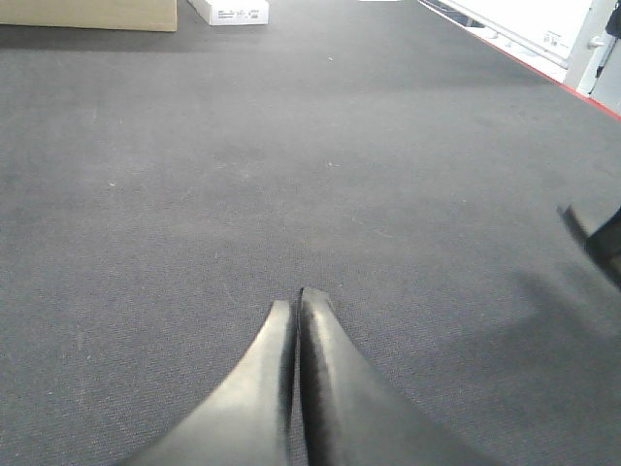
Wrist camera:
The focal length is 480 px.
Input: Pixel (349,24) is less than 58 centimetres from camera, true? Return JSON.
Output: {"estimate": false}
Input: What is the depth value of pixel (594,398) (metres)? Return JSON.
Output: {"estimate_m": 0.40}
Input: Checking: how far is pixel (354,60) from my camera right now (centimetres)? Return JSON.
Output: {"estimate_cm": 100}
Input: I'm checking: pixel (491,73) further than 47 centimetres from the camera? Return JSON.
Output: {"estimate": true}
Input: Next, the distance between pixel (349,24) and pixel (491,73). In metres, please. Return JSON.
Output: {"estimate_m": 0.37}
